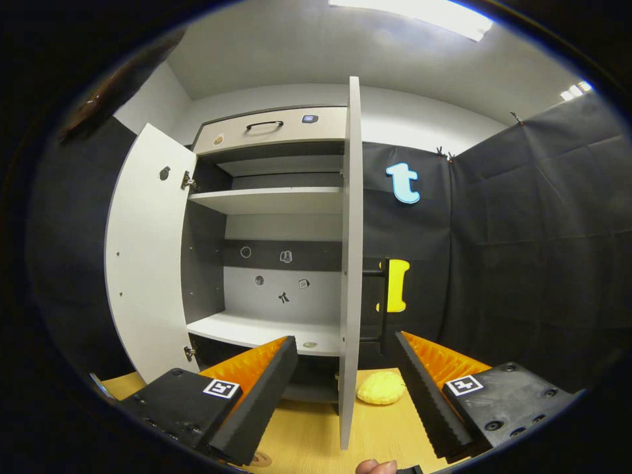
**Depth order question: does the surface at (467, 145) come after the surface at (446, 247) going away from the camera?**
yes

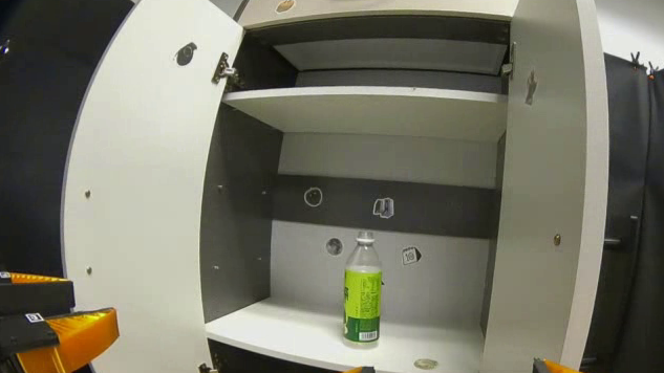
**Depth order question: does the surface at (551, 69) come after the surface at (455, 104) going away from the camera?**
no

